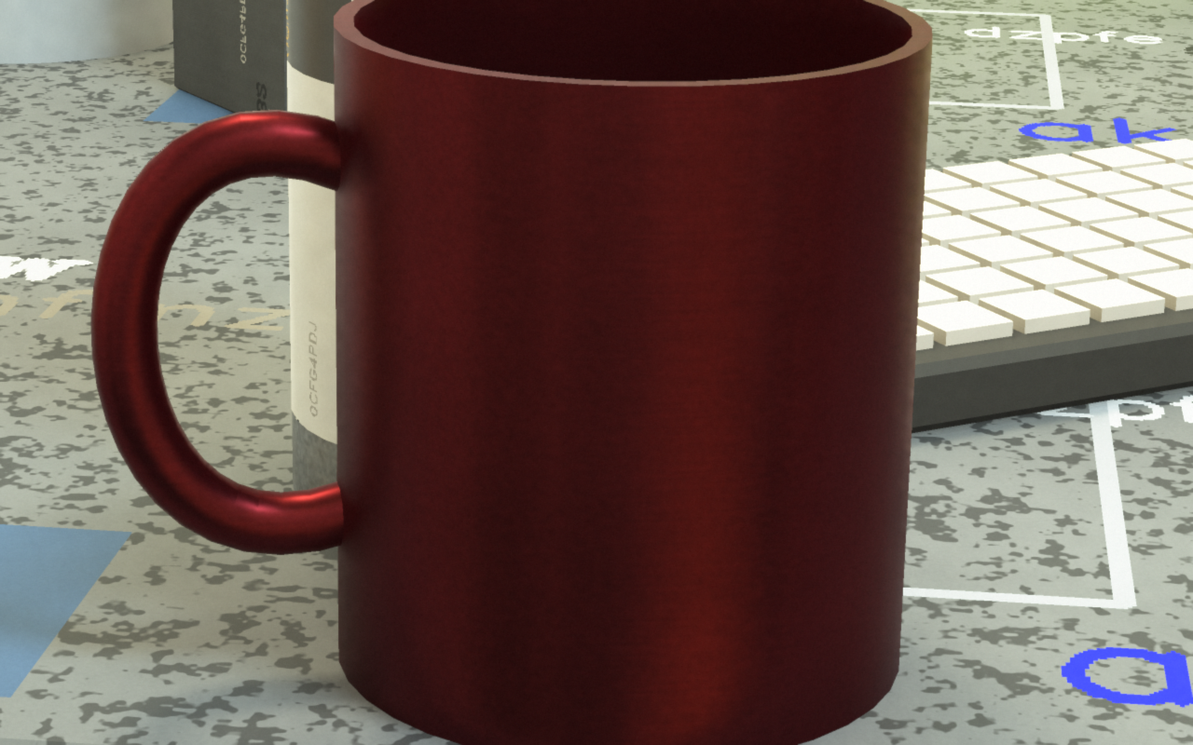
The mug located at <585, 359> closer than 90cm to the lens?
yes
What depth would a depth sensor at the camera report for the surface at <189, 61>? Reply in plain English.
85.4cm, roughly.
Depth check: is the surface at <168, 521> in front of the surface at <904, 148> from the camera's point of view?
no
